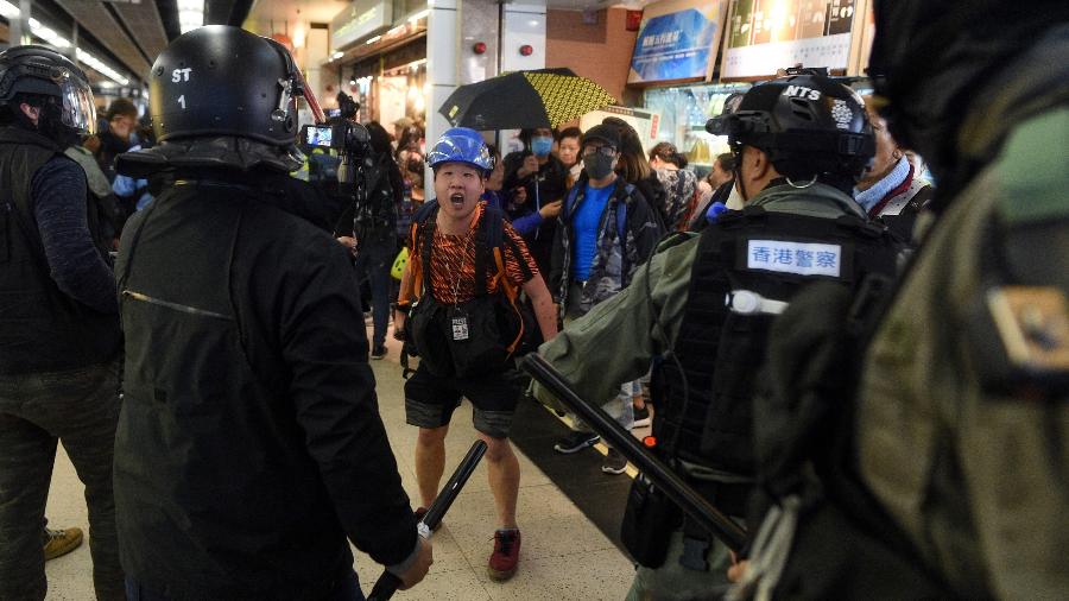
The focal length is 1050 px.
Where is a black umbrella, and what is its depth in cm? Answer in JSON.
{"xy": [524, 100], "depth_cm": 461.6}
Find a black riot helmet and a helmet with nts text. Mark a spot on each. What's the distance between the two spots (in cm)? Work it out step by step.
Black riot helmet: pixel (226, 88), depth ≈ 194.0 cm
Helmet with nts text: pixel (802, 127), depth ≈ 201.6 cm
Offset across the image ≈ 108.7 cm
Depth offset = 201.6 - 194.0 = 7.6 cm
Distance = sqrt(offset across the image^2 + depth offset^2) = sqrt(108.7^2 + 7.6^2) = 109.0 cm
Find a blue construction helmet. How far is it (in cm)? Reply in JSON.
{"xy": [461, 150], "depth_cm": 309.9}
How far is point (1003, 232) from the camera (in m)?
1.219
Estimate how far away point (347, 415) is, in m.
1.891
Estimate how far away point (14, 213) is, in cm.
247.5
